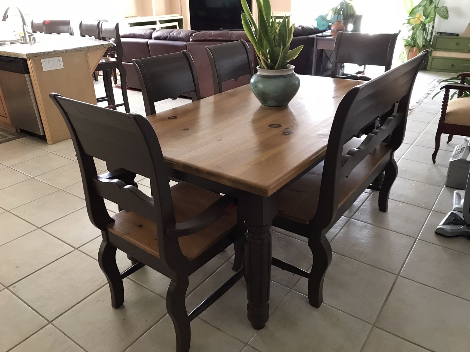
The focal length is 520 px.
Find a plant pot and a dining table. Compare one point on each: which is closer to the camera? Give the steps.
Plant pot: at (275, 86), depth ≈ 263.5 cm
Dining table: at (250, 158), depth ≈ 213.0 cm
Comparison: 213.0 < 263.5
Closer to the camera: dining table
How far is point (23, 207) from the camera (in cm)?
345.4
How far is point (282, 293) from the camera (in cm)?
260.1
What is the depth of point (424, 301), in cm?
253.1
